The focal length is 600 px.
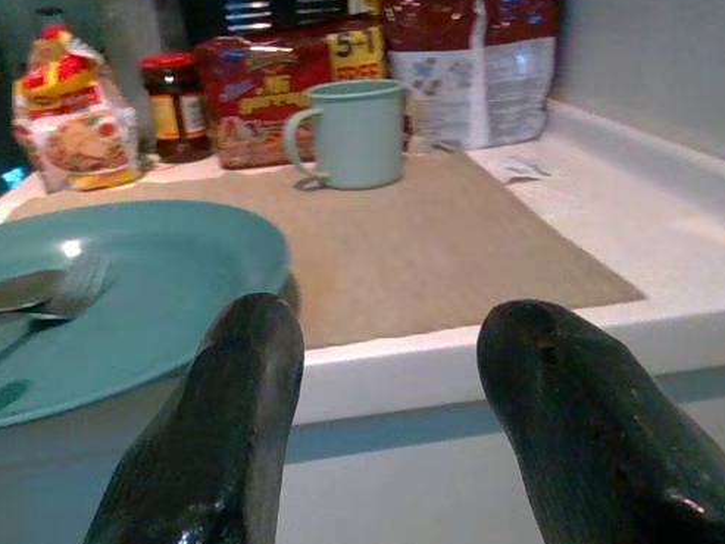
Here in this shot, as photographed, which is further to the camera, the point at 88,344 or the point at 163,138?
the point at 163,138

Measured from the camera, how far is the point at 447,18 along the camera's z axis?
0.537m

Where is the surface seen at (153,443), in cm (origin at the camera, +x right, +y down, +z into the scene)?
(-2.3, 1.9, 6.4)

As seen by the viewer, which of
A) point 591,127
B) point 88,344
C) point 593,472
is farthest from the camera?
point 591,127

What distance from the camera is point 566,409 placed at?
74 millimetres

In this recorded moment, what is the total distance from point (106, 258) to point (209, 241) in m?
0.067

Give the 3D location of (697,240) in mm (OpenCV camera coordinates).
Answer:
(199, -19, 359)

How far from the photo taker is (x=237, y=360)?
2.98 inches

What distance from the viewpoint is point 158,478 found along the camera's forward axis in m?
0.060

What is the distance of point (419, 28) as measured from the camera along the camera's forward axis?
543mm

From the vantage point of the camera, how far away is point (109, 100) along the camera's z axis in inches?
21.27

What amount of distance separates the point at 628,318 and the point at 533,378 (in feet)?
0.751

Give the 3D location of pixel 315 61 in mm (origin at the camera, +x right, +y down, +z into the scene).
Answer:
(-44, -194, 549)

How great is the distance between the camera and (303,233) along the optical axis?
417 mm

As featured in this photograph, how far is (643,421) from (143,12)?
0.663m

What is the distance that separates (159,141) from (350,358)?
427mm

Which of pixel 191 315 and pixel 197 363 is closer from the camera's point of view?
pixel 197 363

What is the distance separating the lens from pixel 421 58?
54.6cm

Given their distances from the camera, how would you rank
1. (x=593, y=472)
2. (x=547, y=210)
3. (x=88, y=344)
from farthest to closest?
(x=547, y=210)
(x=88, y=344)
(x=593, y=472)

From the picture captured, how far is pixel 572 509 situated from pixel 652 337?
245 millimetres

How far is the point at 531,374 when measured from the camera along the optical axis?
0.275 ft

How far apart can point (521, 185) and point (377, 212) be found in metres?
0.120

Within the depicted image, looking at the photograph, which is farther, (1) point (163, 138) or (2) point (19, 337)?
(1) point (163, 138)
